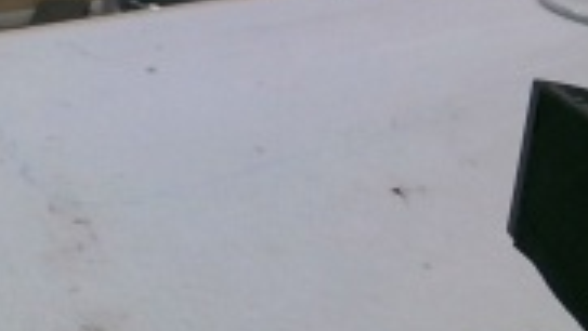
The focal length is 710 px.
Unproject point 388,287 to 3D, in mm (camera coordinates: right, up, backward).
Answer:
(26, -36, -224)

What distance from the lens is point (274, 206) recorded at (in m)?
0.258

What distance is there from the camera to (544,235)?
0.101 metres

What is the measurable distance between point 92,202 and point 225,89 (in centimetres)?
11.8

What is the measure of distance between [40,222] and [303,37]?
9.08 inches

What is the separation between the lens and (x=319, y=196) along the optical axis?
26.7 cm

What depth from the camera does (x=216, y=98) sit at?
0.337 meters

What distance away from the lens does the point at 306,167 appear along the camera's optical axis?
0.937 ft

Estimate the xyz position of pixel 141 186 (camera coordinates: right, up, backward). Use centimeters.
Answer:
(-5.8, -0.8, -26.2)

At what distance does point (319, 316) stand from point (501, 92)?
198 mm

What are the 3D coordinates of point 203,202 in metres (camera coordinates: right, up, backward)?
(-0.033, -0.013, -0.256)

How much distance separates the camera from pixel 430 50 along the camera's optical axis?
41.5 cm

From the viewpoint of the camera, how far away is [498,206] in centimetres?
27.1

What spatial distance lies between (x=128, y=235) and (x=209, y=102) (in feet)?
0.375

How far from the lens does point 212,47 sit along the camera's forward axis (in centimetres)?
40.1

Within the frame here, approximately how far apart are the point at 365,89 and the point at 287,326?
178 millimetres

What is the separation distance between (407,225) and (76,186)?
119 mm

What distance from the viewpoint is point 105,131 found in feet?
0.982
